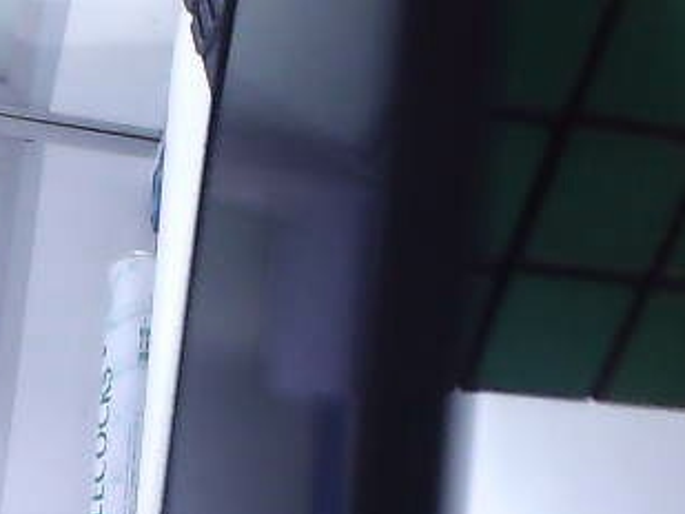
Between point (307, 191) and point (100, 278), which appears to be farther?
point (100, 278)

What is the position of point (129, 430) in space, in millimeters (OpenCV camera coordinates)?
(-147, 121, 685)

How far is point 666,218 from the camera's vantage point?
5.08 inches

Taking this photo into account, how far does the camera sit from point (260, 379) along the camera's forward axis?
4.77 inches

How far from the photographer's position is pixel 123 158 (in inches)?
33.40

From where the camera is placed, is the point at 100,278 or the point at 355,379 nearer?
the point at 355,379

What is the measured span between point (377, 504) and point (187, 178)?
485 mm

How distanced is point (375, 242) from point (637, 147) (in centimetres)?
4.6

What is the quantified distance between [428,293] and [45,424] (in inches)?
28.60

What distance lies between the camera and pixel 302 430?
106mm

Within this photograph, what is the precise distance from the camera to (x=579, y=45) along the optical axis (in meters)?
0.118

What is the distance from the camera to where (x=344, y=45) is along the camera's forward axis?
4.23 inches

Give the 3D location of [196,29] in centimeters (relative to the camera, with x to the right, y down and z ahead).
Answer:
(-6.1, -9.4, 41.6)

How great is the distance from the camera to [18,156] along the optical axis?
81.3cm

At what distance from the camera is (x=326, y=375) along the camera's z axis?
0.328 feet

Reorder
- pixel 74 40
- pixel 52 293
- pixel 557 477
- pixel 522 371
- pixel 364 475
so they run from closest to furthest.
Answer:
pixel 364 475
pixel 522 371
pixel 557 477
pixel 74 40
pixel 52 293

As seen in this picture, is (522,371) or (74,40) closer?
(522,371)

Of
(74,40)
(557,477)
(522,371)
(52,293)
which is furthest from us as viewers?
(52,293)

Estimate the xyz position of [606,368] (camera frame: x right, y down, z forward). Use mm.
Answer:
(35, 15, 138)

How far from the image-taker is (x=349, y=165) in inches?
4.02

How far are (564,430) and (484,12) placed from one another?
10.5 cm

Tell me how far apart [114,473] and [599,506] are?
0.553 m
